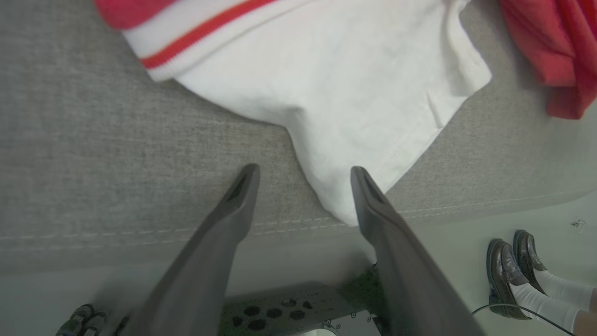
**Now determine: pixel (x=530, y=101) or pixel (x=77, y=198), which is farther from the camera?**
Pixel (x=530, y=101).

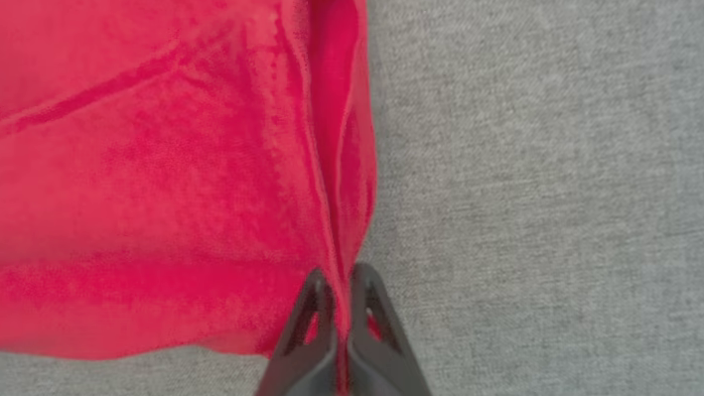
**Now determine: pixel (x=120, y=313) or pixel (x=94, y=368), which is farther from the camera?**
Pixel (x=94, y=368).

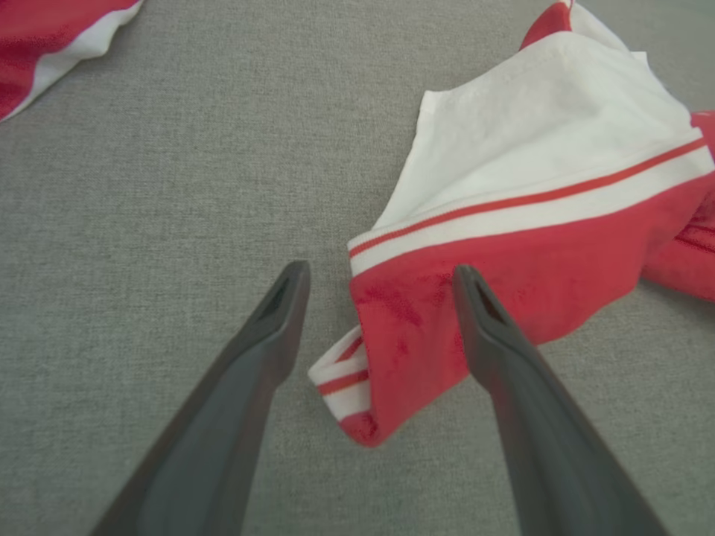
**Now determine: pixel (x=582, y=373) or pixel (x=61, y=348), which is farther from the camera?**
Pixel (x=582, y=373).

